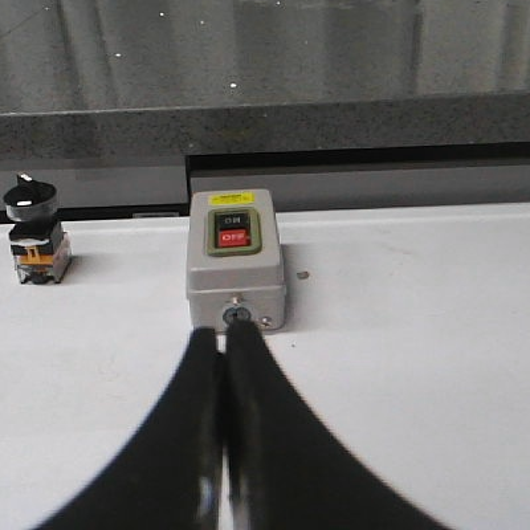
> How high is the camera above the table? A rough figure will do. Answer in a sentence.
It's 257 mm up.
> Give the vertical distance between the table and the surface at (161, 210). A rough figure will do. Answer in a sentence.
It's 0 mm up.
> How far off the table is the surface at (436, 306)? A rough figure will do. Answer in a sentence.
It's 0 mm up.
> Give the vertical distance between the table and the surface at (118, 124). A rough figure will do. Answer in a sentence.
Its height is 86 mm.
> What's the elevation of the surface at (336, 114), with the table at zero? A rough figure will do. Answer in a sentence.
Its height is 86 mm.
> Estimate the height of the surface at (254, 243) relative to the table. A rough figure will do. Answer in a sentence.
It's 52 mm up.
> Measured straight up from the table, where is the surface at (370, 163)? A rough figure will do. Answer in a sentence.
Its height is 36 mm.
